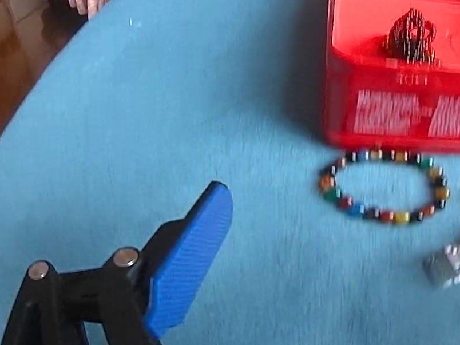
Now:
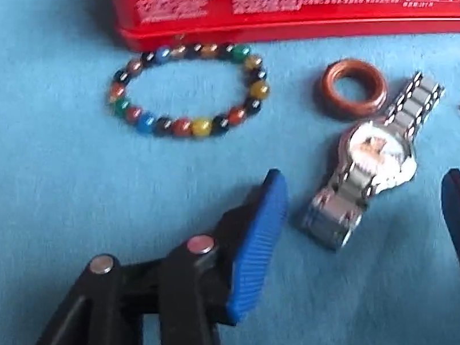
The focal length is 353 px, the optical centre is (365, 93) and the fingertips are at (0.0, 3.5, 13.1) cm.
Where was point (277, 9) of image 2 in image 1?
[458, 135]
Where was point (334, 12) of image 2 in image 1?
out of view
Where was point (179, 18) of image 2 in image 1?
[386, 132]
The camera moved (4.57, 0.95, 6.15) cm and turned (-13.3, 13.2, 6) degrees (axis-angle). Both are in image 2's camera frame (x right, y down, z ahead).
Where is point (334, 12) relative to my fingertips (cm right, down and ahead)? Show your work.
Match in image 1: out of view, so can't triangulate
Depth by eye ≈ 16.2 cm
Right of the camera = (x - centre x) * depth / focal length = (334 - 365) * 16.2 / 353 = -1.4 cm
Down from the camera = (y - centre y) * depth / focal length = (12 - 93) * 16.2 / 353 = -3.7 cm
Offset = (right, down, depth) - fingertips = (-1.4, -3.7, 16.2) - (0.0, 3.5, 13.1) = (-1.4, -7.2, 3.1) cm
If I closed now, would that point be between the fingertips? no
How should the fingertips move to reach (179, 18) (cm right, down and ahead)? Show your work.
Match in image 1: (386, 132)
Lens distortion: too large to triangulate
Depth by eye ≈ 13.6 cm
Right of the camera ≈ -8.1 cm
Down from the camera ≈ -3.2 cm
Offset = (right, down, depth) - fingertips = (-8.1, -3.2, 13.6) - (0.0, 3.5, 13.1) = (-8.1, -6.7, 0.5) cm
If I closed now, would that point be between the fingertips? no
